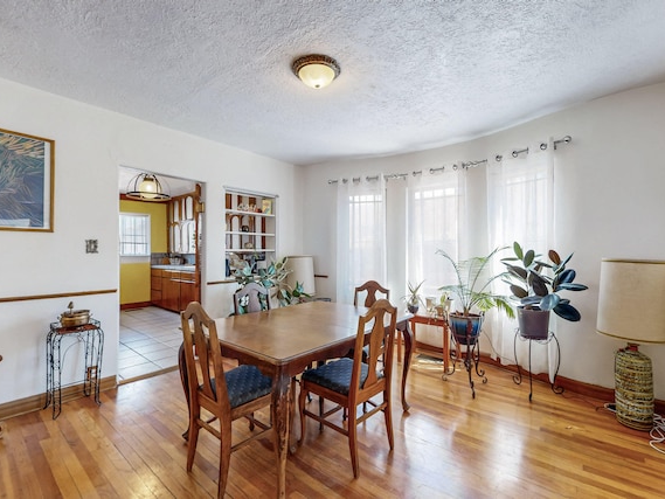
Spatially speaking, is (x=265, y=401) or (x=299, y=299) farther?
(x=299, y=299)

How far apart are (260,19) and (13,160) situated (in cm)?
227

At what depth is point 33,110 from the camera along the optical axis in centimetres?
268

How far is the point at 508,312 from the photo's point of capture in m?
2.92

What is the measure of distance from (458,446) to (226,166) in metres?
3.71

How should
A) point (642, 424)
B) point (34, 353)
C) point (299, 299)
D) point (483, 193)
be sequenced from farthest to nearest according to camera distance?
point (299, 299)
point (483, 193)
point (34, 353)
point (642, 424)

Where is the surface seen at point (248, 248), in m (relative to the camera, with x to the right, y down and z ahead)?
(-1.17, -0.02, 4.59)

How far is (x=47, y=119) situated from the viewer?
2.75 meters

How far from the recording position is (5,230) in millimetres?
2561

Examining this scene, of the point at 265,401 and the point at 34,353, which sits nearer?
the point at 265,401

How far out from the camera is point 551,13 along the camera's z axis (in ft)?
5.39

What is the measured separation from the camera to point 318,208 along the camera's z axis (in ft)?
15.9

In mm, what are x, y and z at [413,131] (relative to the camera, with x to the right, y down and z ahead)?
(871, -1262, 3388)

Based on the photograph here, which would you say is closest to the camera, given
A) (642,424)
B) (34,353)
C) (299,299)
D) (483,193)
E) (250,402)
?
(250,402)

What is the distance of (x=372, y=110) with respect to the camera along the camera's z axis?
291 centimetres

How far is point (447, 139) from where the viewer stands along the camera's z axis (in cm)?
362

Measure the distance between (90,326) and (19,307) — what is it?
50 cm

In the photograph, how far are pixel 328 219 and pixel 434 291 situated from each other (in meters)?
1.85

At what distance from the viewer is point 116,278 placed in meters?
3.12

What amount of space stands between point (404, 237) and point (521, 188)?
1465 mm

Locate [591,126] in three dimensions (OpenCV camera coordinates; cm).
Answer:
(222, -105, 262)

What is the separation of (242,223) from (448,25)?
364 centimetres
